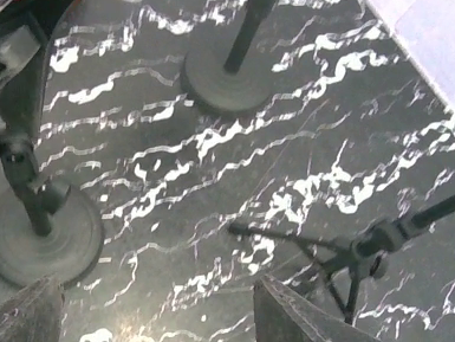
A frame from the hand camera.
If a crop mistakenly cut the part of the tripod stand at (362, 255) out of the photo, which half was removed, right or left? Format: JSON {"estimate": "right"}
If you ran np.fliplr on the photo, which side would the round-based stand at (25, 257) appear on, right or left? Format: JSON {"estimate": "right"}
